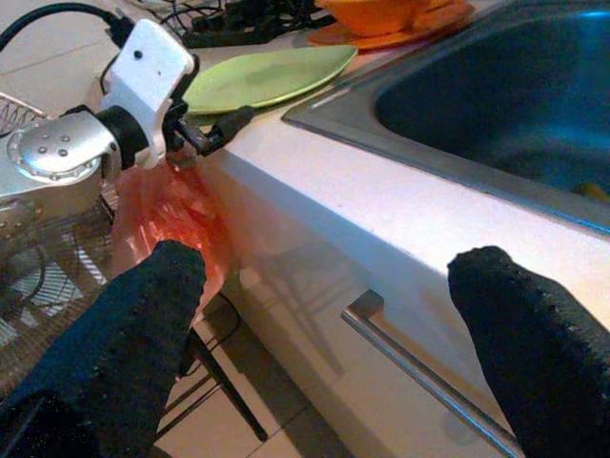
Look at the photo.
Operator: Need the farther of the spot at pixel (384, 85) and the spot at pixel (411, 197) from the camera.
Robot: Of the spot at pixel (384, 85) and the spot at pixel (411, 197), the one sitting further away is the spot at pixel (384, 85).
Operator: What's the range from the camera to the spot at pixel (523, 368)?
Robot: Relative to the camera, the spot at pixel (523, 368) sits at a depth of 74 mm.
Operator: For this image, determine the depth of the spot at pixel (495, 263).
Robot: The range from the camera to the spot at pixel (495, 263) is 86 mm.
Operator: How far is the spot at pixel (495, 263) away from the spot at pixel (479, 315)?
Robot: The spot at pixel (495, 263) and the spot at pixel (479, 315) sit about 13 mm from each other.
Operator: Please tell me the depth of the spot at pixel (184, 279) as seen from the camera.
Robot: By my estimate, the spot at pixel (184, 279) is 90 mm from the camera.
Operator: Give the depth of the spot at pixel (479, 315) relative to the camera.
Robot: By my estimate, the spot at pixel (479, 315) is 89 mm from the camera.
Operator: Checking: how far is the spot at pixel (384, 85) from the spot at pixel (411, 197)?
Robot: From the spot at pixel (384, 85) to the spot at pixel (411, 197) it is 197 mm.
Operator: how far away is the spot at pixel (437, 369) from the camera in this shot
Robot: The distance from the camera to the spot at pixel (437, 369) is 236 mm.
